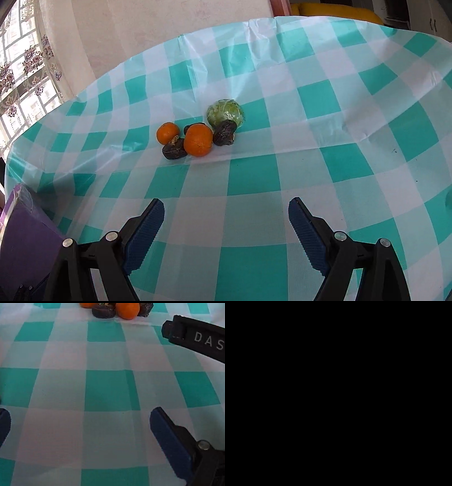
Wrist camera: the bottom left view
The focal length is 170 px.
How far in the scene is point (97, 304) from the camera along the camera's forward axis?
29.7 cm

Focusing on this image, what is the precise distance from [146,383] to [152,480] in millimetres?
109

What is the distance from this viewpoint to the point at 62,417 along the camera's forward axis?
16.0cm

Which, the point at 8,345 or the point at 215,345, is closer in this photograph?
the point at 215,345

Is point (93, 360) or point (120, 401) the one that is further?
point (93, 360)

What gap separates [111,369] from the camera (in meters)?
0.207

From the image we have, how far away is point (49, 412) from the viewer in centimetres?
16.1

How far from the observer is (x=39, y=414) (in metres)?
0.158

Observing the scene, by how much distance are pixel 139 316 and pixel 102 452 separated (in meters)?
0.258

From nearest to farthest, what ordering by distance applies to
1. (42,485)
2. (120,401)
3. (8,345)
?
(42,485) → (120,401) → (8,345)

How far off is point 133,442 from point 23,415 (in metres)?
0.109

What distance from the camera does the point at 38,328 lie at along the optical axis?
247 mm

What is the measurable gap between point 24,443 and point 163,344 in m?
0.229

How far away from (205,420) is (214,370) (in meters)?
0.095

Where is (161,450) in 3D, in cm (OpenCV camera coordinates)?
(4.7, 5.3, 15.1)

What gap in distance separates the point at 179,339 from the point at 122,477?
11.3 centimetres

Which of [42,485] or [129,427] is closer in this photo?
[42,485]

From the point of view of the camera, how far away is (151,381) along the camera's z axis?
0.659 feet

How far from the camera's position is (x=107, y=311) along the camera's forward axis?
0.890 feet

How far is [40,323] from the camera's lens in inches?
10.03

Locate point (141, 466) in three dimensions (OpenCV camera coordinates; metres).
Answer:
(0.027, 0.063, 0.141)

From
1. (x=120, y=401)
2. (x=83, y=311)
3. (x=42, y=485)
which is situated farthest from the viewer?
(x=83, y=311)

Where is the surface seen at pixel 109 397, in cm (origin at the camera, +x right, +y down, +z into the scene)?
(-0.3, 0.3, 18.1)
